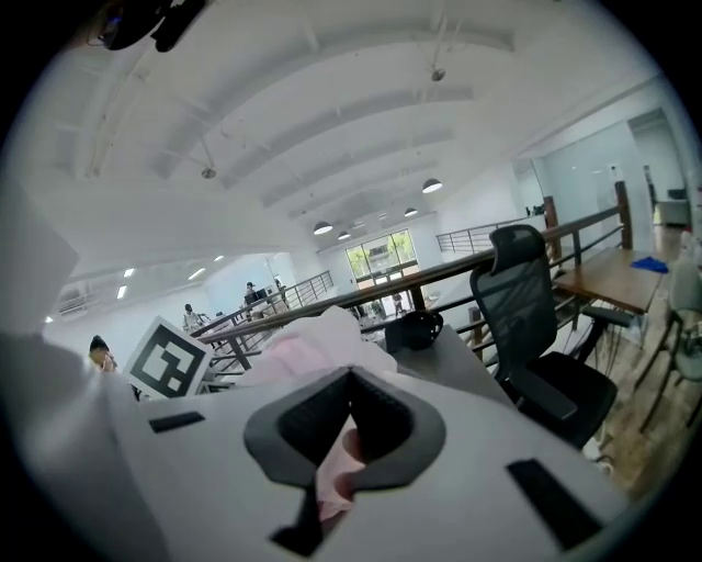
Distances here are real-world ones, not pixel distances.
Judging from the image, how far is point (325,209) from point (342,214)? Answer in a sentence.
I get 1.00 metres.
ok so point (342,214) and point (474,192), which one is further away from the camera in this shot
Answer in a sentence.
My answer is point (342,214).
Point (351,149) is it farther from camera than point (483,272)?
yes
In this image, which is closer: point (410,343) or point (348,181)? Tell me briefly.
point (410,343)
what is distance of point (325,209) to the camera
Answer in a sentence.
I'd estimate 5.54 metres.
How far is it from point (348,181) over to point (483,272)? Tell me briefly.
Around 4.95 metres, point to point.
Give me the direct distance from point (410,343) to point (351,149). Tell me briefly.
Roughly 4.33 metres in a straight line.
